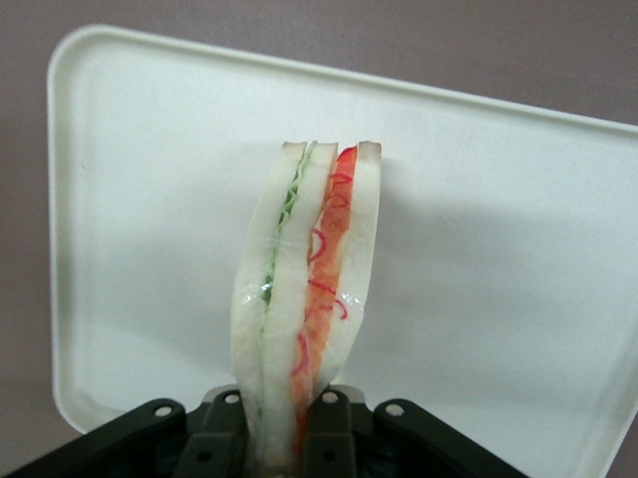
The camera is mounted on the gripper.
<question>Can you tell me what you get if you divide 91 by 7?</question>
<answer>13</answer>
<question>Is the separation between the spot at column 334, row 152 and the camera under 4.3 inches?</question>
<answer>nope</answer>
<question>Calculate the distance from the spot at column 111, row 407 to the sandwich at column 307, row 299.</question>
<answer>approximately 9 inches</answer>
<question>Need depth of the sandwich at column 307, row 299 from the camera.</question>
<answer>approximately 5 inches</answer>
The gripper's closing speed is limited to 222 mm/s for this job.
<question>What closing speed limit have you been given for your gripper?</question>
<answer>222 mm/s</answer>
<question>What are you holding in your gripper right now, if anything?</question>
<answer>I'm holding a wrapped sandwich with green and red-orange fillings between my black gripper fingers.</answer>
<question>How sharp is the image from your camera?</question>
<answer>Somewhat soft and slightly blurry</answer>
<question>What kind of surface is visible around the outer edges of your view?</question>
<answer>A plain, dull grey-brown surface is visible around the edges.</answer>
